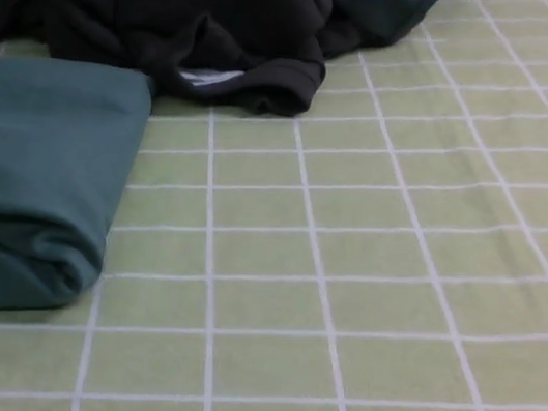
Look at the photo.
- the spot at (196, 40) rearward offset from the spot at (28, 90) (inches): 3.5
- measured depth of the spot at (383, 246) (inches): 16.6
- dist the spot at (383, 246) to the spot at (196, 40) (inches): 7.6
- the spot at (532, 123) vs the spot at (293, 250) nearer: spot at (293, 250)
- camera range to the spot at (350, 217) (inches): 17.4
